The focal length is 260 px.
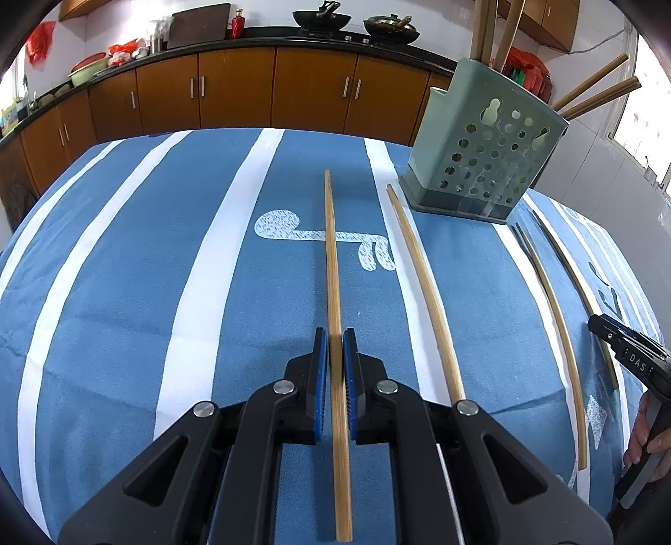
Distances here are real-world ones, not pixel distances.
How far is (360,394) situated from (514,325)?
15.2 centimetres

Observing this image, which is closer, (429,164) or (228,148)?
(429,164)

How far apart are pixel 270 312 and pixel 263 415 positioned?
0.080 m

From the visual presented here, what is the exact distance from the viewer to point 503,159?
0.590 ft

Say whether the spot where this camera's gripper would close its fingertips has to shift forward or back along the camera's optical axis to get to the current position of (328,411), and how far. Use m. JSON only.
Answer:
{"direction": "back", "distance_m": 0.021}

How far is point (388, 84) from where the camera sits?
1016 millimetres

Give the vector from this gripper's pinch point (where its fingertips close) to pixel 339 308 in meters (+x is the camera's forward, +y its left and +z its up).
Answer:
(0.012, -0.003, 0.015)

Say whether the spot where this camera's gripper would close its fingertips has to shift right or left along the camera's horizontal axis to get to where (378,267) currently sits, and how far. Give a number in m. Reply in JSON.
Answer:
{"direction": "right", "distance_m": 0.030}

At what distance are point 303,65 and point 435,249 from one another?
1.210 meters

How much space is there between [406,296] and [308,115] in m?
1.275

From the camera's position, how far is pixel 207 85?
903 millimetres

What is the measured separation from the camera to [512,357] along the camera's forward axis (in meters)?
0.139

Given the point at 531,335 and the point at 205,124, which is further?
the point at 205,124

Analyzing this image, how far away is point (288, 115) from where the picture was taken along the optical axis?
1115 millimetres

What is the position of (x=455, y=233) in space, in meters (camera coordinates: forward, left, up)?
(0.213, -0.108, 0.035)

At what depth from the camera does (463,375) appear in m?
0.129

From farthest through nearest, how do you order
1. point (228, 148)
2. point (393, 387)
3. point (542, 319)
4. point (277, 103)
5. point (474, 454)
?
point (277, 103) > point (228, 148) > point (542, 319) > point (393, 387) > point (474, 454)

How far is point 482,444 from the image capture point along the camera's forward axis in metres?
0.046

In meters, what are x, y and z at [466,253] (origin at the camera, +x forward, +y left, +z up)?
(0.198, -0.111, 0.016)

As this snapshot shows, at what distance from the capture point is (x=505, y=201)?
222 millimetres

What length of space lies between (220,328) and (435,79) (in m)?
1.452

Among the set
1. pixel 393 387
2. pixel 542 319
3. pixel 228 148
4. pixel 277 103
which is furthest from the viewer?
pixel 277 103

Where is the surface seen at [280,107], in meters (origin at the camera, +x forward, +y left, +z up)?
(1.079, 0.266, 0.817)

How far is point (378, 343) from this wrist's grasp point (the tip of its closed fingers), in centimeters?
2.5

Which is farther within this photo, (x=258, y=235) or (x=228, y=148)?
(x=228, y=148)

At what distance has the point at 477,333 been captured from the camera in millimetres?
148

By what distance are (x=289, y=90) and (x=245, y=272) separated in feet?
4.060
